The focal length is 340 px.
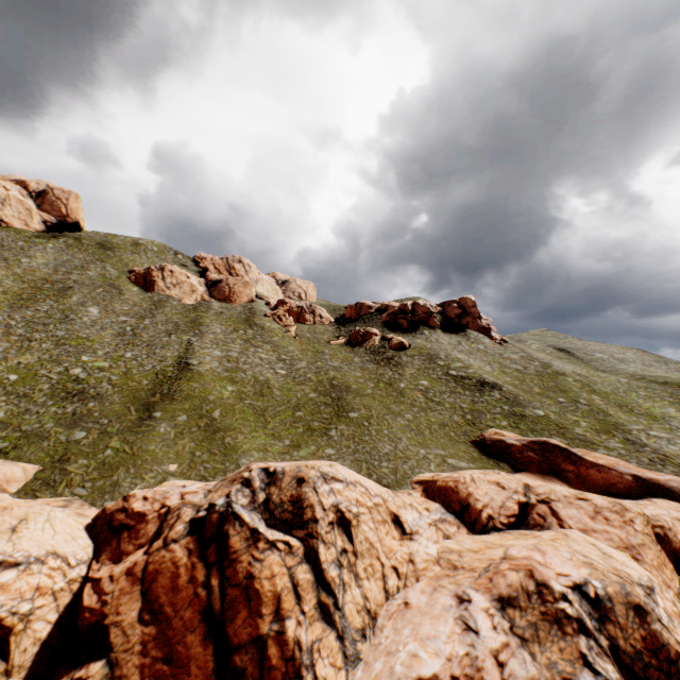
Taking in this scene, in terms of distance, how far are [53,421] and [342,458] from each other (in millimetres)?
28408

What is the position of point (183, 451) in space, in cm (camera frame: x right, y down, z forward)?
(-1435, 1017, 3114)

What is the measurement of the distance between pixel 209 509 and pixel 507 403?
1510 inches

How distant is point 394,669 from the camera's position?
13.4 metres

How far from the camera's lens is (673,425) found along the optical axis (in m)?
40.8

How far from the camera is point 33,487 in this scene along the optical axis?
84.6 ft

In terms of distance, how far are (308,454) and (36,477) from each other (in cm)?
2159

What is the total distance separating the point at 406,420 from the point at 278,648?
2693 centimetres

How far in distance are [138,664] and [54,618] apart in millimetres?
5211

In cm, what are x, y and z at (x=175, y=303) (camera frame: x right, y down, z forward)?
(-3135, -700, 6494)

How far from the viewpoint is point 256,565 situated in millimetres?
16688

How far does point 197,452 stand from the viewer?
31.2 m

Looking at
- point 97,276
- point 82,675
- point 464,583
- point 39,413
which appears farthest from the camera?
point 97,276

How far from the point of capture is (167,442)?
31875 millimetres

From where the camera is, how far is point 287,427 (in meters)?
36.6

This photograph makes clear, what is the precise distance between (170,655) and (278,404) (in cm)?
2672

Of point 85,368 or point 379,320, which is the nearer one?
point 85,368

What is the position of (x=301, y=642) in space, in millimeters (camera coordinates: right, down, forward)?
(-1701, 13260, 14914)

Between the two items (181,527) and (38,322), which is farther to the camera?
(38,322)

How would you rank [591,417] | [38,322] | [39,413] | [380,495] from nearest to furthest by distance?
[380,495] < [39,413] < [591,417] < [38,322]

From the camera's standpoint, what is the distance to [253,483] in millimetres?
20781

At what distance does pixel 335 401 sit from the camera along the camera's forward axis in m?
42.5

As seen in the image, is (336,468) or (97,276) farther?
(97,276)
